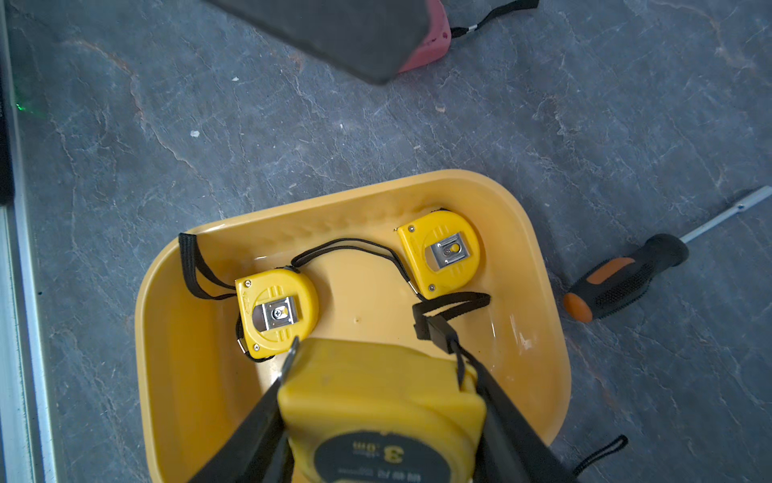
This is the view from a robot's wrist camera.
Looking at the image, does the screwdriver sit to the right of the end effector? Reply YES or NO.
YES

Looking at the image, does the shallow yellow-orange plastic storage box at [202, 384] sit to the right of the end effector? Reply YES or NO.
NO

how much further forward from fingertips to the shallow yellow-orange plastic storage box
59 millimetres

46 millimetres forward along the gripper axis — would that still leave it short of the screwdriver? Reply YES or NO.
YES

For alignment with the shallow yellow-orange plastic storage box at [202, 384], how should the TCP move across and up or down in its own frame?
left: 124 millimetres, down: 82 millimetres

